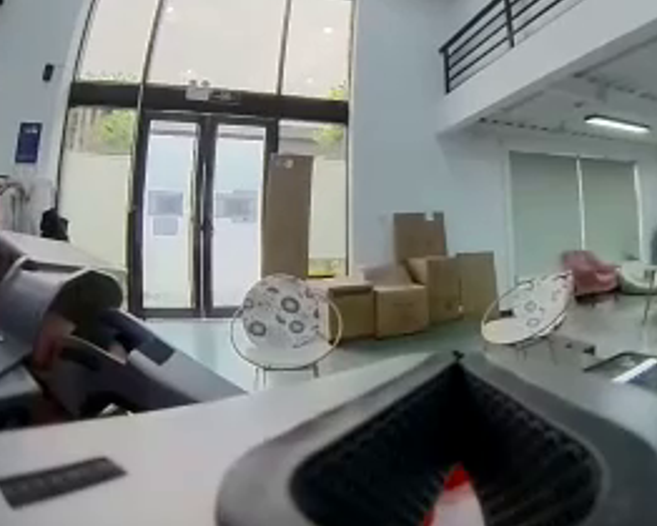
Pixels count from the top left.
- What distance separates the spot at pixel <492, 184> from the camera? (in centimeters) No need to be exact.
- About 470 centimeters.
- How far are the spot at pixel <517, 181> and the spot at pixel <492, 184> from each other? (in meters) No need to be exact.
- Approximately 0.51 meters.
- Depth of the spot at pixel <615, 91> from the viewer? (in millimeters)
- Around 2893 millimeters.
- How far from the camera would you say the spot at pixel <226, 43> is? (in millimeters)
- The spot at pixel <226, 43> sits about 4336 millimeters away.
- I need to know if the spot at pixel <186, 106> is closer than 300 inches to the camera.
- Yes
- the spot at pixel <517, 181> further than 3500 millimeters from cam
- Yes
